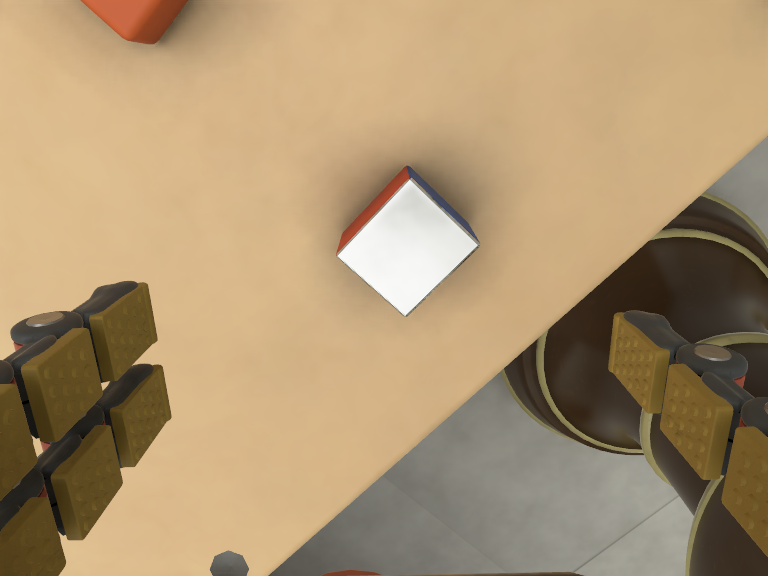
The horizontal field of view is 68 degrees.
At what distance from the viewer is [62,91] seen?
300 mm

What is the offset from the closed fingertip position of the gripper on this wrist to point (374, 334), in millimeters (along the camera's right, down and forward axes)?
(-6, 12, 179)

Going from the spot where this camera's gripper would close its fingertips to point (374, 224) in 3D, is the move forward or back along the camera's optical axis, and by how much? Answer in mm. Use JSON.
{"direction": "forward", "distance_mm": 110}

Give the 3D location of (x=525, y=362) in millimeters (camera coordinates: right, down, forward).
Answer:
(256, 135, 1023)

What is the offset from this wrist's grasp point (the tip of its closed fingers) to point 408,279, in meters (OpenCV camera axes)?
(0.012, -0.021, 0.119)

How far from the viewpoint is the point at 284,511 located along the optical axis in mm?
393

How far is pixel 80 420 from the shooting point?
140 millimetres

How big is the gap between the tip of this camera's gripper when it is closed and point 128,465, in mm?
77

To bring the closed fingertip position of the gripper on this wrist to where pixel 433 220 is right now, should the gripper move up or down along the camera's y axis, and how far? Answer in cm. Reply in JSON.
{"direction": "up", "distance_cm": 5.0}

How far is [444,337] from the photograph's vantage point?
34.8 centimetres

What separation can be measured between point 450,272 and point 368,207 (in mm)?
61

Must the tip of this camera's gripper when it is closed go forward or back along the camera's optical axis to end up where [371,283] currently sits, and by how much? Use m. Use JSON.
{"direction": "forward", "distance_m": 0.120}

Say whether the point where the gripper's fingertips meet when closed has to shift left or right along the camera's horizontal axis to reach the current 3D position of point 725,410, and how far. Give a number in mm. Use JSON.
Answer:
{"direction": "right", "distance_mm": 69}

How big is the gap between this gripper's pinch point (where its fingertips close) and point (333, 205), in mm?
167

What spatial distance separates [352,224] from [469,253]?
0.230ft

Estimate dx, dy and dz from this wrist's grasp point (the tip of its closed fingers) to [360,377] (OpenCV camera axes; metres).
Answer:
(-0.015, 0.040, 0.189)

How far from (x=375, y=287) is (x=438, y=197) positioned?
0.192ft

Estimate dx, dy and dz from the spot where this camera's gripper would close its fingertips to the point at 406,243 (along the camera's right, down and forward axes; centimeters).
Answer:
(1.1, -3.9, 11.3)

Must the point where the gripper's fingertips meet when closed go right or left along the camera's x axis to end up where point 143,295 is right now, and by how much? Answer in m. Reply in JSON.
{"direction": "left", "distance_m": 0.067}

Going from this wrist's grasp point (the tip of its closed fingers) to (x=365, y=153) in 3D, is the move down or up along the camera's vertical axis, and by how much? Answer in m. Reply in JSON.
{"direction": "up", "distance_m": 0.091}
